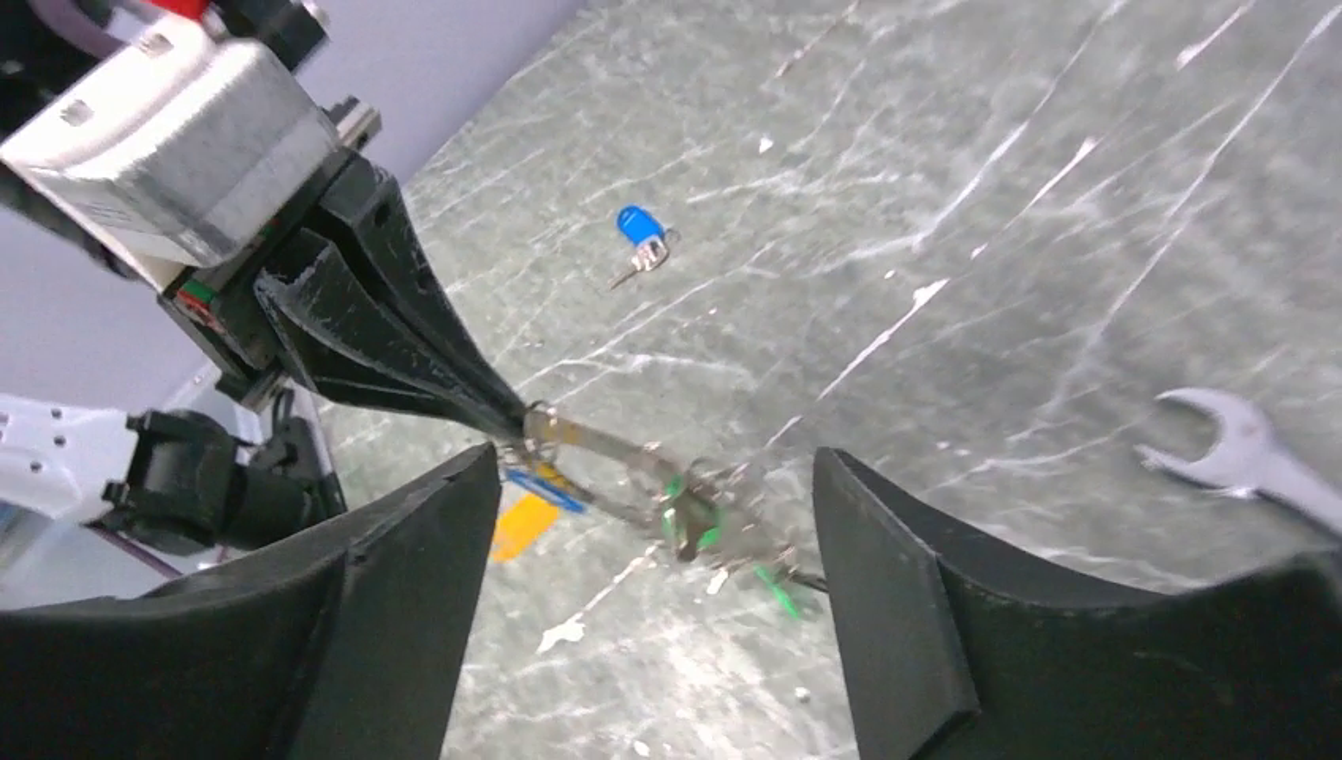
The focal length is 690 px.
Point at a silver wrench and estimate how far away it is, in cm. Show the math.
Position in the image: (1251, 453)
Endpoints: (1236, 498), (1265, 416)
Apparent span = sqrt((1265 - 1236)**2 + (498 - 416)**2) = 87 px
Real span ~ 3.9 cm
Distance = focal length * real span / apparent span = 690 * 3.9 / 87 = 30.9 cm
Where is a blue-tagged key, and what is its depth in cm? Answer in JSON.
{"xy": [638, 228], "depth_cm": 51.8}
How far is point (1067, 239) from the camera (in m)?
0.37
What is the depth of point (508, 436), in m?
0.27
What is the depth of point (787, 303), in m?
0.43
